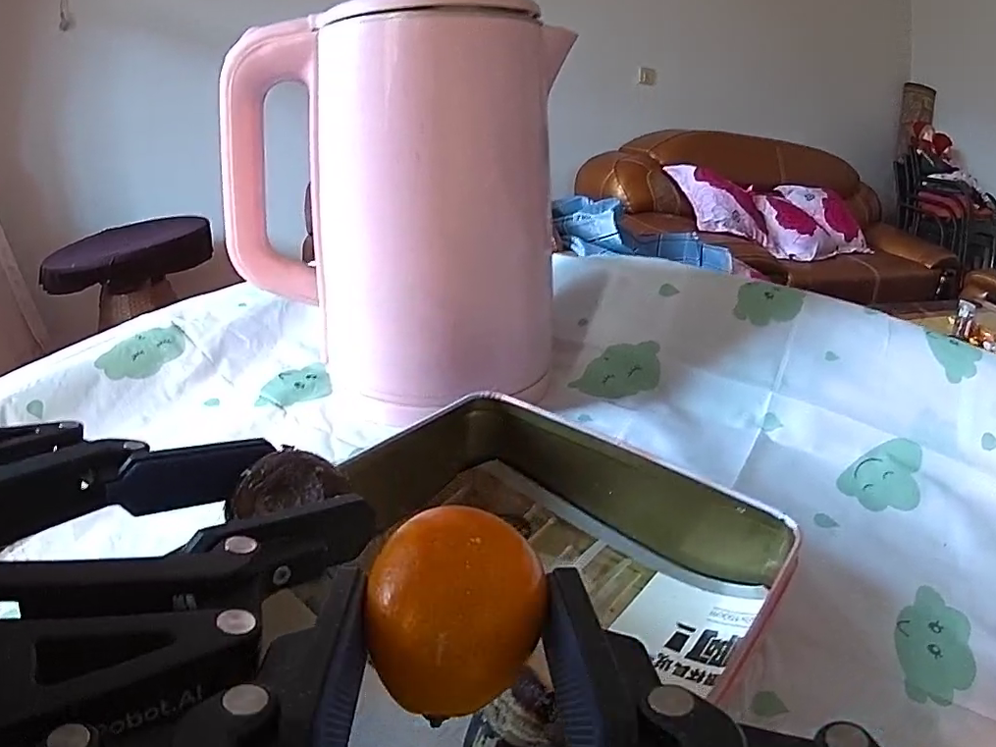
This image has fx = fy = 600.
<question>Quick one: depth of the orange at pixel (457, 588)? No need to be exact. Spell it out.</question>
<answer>Four inches</answer>
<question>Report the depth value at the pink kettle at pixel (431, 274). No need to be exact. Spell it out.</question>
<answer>Twelve inches</answer>
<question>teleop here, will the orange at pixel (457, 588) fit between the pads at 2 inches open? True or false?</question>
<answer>True</answer>
